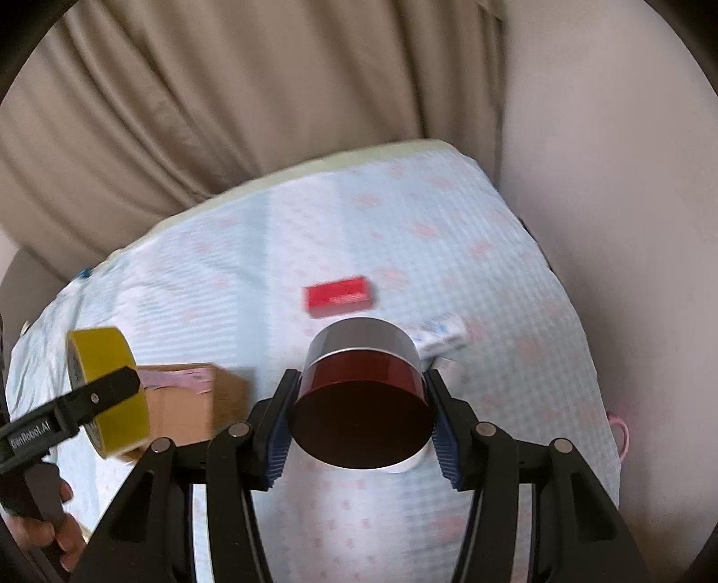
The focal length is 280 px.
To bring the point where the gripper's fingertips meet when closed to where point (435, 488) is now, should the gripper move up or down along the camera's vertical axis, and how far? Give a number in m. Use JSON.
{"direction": "down", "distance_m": 0.201}

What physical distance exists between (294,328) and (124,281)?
707 millimetres

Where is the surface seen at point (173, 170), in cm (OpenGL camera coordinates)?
(-58.4, 42.3, -64.6)

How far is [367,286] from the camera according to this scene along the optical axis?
16.76 inches

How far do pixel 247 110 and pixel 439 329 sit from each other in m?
0.713

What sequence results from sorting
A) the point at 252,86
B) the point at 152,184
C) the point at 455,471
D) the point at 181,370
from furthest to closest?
the point at 152,184 > the point at 252,86 > the point at 181,370 > the point at 455,471

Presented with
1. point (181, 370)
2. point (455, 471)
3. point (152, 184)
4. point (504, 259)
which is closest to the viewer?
point (455, 471)

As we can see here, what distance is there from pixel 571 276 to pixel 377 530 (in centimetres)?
64.7

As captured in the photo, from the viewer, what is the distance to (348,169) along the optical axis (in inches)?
25.03

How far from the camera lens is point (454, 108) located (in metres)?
0.634

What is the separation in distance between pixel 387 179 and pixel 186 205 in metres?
0.693

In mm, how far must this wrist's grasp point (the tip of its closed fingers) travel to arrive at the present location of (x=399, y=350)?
33

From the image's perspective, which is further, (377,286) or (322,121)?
(322,121)

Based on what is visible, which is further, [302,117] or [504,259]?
[302,117]

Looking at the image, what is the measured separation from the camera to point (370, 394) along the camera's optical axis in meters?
0.087

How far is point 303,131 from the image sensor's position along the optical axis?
2.099 ft

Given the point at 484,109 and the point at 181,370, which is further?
the point at 484,109

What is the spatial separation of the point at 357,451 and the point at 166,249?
2.739ft

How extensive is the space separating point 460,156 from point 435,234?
0.301 m

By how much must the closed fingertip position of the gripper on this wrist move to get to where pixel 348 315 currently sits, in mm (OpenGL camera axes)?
(-19, 19, -316)

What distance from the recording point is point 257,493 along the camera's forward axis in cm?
32.5

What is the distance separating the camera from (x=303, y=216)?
58.1 cm

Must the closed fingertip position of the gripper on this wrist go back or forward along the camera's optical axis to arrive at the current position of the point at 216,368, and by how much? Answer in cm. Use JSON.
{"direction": "forward", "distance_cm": 22.1}

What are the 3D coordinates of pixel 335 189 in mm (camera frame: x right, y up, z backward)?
(-55, 272, -606)

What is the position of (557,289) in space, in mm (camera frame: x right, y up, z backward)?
(345, 26, -390)

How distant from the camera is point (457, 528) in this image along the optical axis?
0.252 meters

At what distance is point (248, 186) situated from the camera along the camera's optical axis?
28.12 inches
